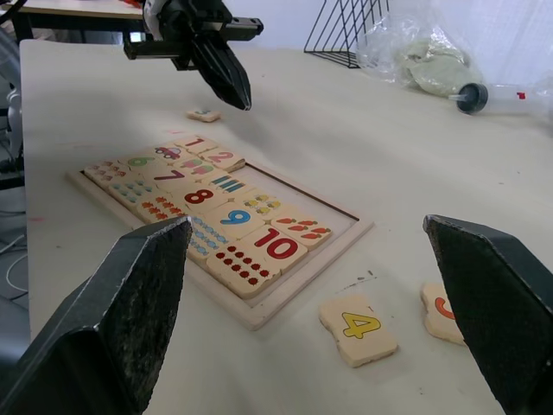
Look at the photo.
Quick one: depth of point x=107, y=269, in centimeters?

6.6 cm.

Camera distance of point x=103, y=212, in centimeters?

22.2 cm.

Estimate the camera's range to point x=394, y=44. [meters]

0.639 m.

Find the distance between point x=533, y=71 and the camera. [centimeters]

69.4 cm.

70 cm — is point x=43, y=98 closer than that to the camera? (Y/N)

Y.

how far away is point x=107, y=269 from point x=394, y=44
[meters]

0.708 m.

